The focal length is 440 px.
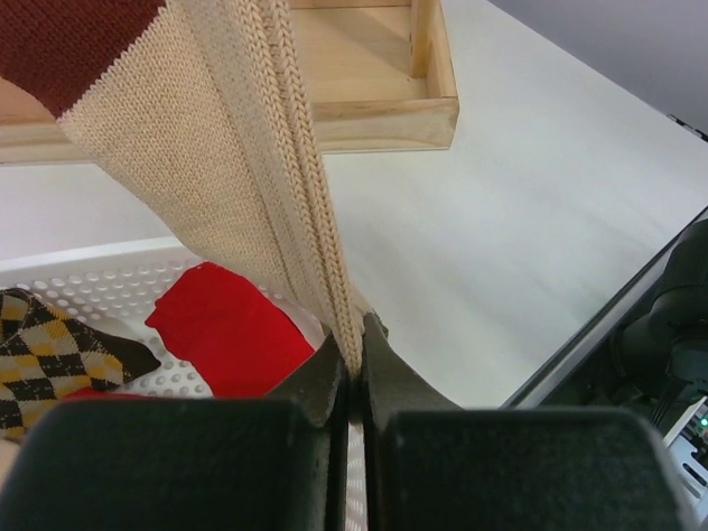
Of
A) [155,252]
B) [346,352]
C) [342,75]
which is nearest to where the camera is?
[346,352]

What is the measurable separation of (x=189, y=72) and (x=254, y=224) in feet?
0.144

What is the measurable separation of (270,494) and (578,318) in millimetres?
373

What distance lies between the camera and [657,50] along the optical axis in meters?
0.471

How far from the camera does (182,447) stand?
32 mm

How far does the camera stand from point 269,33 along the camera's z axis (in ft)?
0.268

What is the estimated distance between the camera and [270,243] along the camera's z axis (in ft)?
0.441

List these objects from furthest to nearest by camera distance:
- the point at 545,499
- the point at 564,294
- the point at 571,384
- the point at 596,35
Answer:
the point at 596,35 → the point at 564,294 → the point at 571,384 → the point at 545,499

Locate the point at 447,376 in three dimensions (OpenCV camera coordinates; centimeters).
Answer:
(7.1, 8.5, 33.4)

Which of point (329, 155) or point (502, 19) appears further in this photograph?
point (502, 19)

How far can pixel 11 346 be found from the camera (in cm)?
27.4

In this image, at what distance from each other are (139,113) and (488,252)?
0.318 m

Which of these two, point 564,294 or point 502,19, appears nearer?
point 564,294

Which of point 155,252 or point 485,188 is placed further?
point 485,188

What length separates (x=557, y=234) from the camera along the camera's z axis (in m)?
0.387

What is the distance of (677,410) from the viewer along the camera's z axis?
31.1 cm

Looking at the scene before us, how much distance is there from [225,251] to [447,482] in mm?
123

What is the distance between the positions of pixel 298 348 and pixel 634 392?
244 mm

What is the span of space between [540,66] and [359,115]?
0.791ft

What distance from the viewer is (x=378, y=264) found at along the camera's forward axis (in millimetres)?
377

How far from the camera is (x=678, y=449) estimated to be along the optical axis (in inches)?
12.07

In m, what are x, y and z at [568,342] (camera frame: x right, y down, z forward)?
(0.170, 0.061, 0.343)

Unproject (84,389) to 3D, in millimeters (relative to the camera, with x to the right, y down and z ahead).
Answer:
(-192, 88, 311)
